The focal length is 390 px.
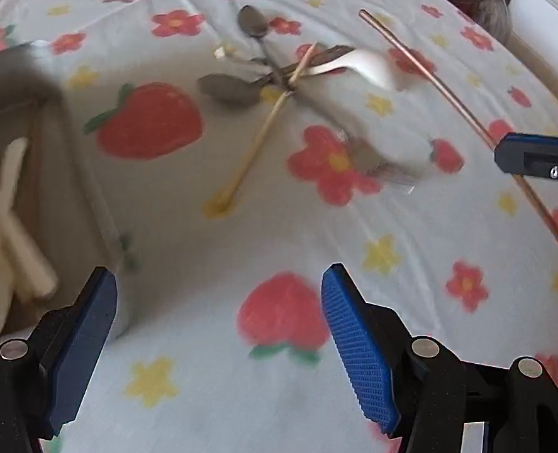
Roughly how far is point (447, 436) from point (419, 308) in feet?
0.566

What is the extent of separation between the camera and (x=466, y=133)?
0.315m

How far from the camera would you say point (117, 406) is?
0.164 meters

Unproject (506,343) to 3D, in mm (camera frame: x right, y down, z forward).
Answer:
(152, 81, 217)

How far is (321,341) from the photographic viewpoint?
20.2cm

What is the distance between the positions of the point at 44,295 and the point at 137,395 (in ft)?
0.228

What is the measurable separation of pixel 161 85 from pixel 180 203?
0.114 metres

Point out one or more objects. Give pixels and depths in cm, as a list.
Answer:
- thin reddish-brown wooden chopstick (429, 68): 36.0 cm
- flower-and-strawberry printed cloth (158, 382): 17.5 cm
- white plastic knife (12, 164): 20.6 cm
- pale bamboo chopstick (265, 137): 26.8 cm
- white ladle-shaped soup spoon (372, 68): 30.2 cm

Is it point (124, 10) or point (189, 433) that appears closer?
point (189, 433)

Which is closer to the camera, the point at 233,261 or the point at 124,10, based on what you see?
the point at 233,261

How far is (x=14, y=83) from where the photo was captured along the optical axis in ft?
0.739

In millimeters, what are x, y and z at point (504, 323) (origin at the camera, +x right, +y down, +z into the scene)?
(154, 69, 224)

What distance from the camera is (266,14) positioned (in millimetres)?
361

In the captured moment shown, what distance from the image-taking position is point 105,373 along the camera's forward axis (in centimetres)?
17.1

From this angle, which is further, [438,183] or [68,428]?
[438,183]

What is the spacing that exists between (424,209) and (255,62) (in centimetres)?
18.5

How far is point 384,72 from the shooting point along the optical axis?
304 mm

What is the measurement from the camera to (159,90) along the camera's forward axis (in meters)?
0.277
